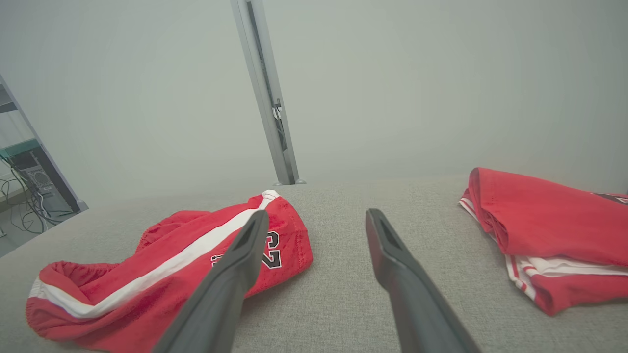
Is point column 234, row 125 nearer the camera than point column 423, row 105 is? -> No.
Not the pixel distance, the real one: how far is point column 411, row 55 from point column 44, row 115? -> 1.268 meters.
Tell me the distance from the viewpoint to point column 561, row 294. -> 0.173 meters.
